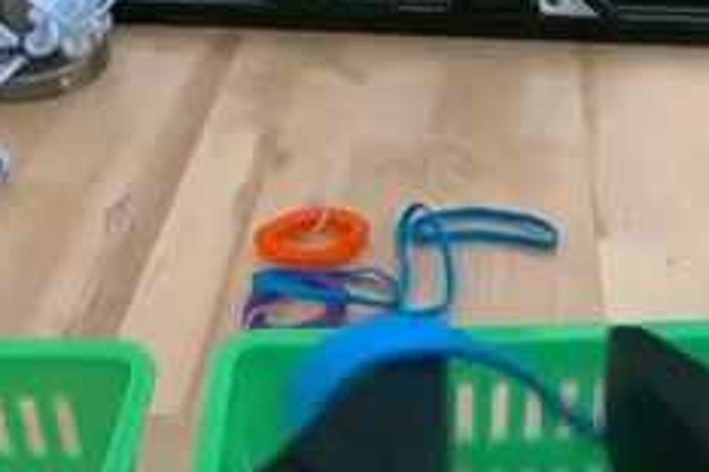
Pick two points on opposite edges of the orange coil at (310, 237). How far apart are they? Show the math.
Physical size ≈ 5.8 cm
Edges: (257, 237), (366, 237)
Size in pixels = 366 - 257 = 109 px
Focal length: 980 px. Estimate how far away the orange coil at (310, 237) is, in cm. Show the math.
Distance = focal length * physical size / size in pixels = 980 * 5.8 / 109 = 52.1 cm
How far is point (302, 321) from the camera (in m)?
0.476
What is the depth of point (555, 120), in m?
0.611
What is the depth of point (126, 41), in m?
0.680
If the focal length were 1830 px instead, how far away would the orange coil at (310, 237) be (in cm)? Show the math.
Distance = focal length * physical size / size in pixels = 1830 * 5.8 / 109 = 97.4 cm
